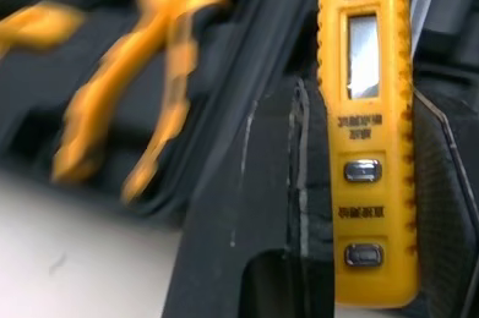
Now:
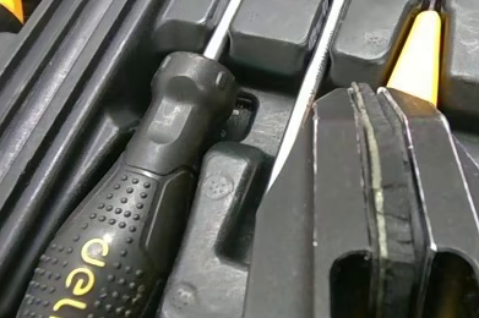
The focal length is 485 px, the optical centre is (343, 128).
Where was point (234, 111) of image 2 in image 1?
hidden
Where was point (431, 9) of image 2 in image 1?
out of view
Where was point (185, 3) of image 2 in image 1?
hidden
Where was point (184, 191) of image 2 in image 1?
hidden
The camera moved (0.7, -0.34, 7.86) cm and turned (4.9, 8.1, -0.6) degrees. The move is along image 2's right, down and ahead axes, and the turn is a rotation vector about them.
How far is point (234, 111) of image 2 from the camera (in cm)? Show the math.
Same point in image 1: hidden, so can't triangulate
Depth ≈ 12.4 cm
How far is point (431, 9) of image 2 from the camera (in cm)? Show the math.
Same point in image 1: out of view, so can't triangulate
Depth ≈ 12.7 cm
